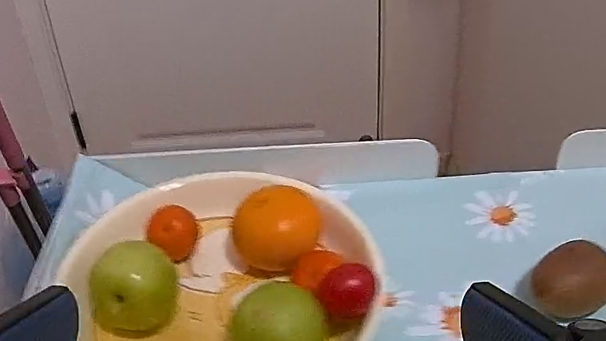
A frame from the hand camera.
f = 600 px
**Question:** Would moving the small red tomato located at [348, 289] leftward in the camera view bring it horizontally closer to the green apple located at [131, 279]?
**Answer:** yes

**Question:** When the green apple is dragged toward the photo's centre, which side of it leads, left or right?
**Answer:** right

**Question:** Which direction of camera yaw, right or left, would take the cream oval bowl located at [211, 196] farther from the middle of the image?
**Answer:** right

